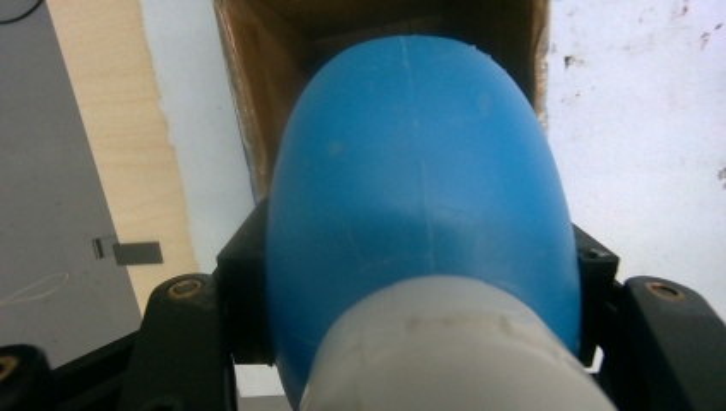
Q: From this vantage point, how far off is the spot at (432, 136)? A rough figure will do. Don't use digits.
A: seven centimetres
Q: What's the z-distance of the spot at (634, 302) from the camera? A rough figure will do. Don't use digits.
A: seven centimetres
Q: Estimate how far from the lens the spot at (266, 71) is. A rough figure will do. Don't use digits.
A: fourteen centimetres
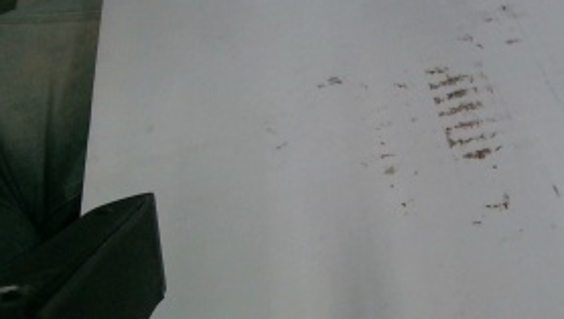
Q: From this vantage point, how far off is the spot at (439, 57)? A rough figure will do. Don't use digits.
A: twenty-nine centimetres
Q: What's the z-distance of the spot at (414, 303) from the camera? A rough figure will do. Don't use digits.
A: twenty-two centimetres
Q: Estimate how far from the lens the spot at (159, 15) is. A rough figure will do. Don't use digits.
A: thirty-four centimetres
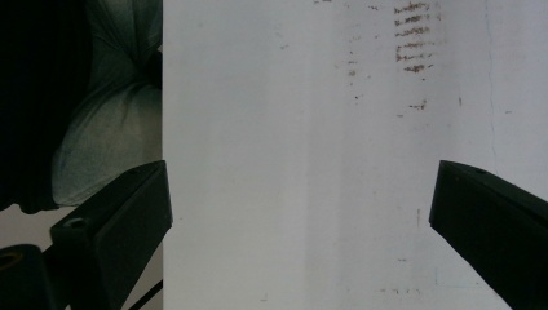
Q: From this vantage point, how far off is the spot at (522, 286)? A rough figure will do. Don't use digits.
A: seven centimetres
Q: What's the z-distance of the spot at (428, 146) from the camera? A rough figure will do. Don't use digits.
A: twenty-four centimetres
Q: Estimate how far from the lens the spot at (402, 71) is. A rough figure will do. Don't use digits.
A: twenty-five centimetres
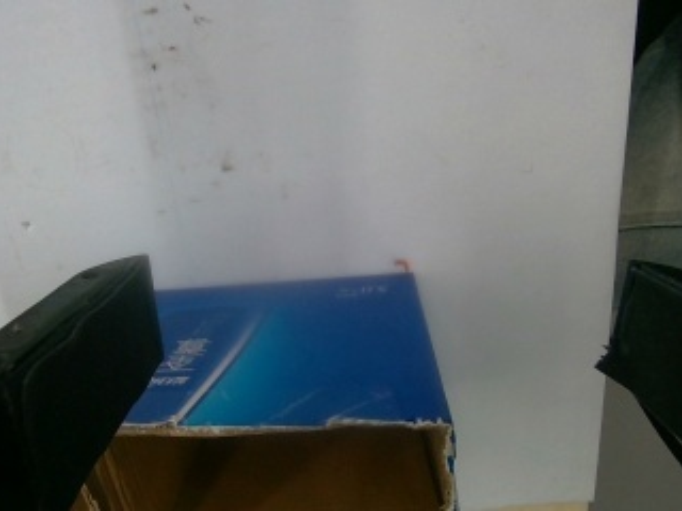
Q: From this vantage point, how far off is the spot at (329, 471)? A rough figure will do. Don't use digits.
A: twenty-seven centimetres
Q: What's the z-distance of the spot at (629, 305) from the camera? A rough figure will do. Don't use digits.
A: nine centimetres
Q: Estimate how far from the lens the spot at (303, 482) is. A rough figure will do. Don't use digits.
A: twenty-seven centimetres
